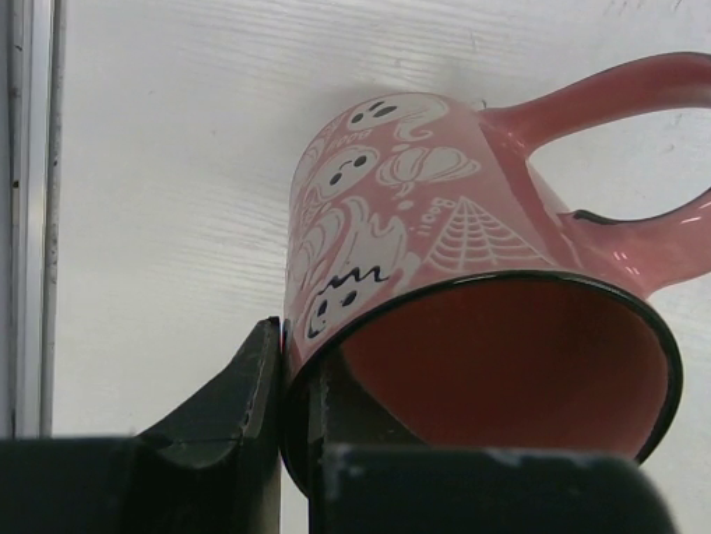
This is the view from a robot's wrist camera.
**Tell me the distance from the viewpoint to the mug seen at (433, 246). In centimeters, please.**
10.7 centimeters or so.

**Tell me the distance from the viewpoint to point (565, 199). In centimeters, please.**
27.6 centimeters or so.

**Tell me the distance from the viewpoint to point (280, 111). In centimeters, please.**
25.5 centimeters or so.

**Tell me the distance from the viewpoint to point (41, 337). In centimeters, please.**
29.9 centimeters or so.

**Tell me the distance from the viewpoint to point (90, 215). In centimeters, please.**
27.0 centimeters or so.

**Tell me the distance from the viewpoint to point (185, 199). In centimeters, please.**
26.8 centimeters or so.

